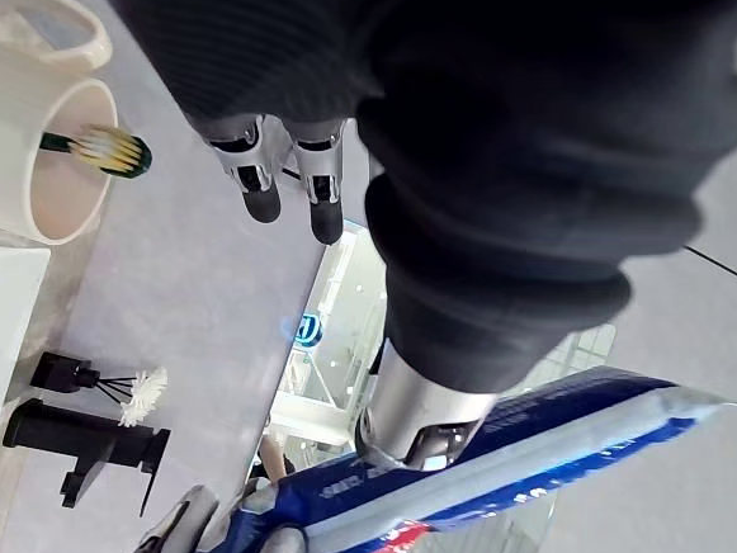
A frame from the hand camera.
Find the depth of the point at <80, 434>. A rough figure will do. That's 18 in.
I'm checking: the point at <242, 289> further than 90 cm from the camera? No
